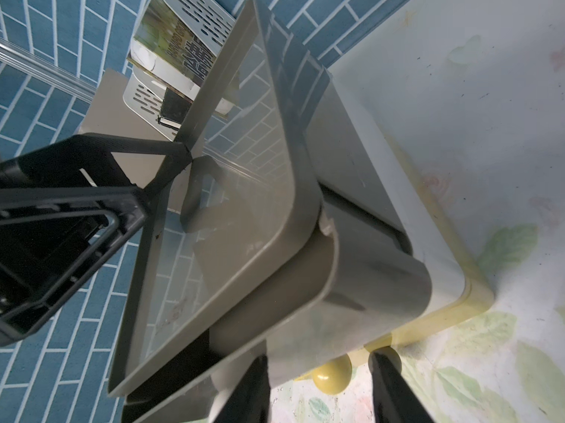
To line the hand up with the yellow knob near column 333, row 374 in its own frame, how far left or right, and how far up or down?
right 0.013 metres, down 0.077 metres
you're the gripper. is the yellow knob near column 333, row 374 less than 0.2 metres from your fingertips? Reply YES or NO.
YES
